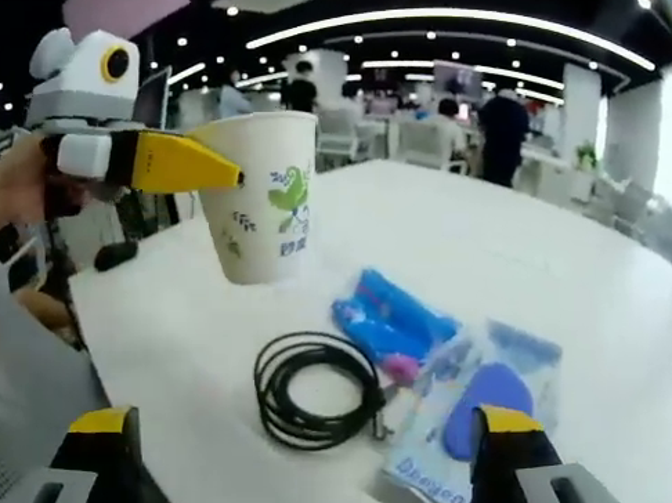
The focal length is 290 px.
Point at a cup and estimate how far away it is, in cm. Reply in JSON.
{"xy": [259, 220], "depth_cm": 13.3}
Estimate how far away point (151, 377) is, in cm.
26.1
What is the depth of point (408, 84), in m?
3.68
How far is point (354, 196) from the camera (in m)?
0.70
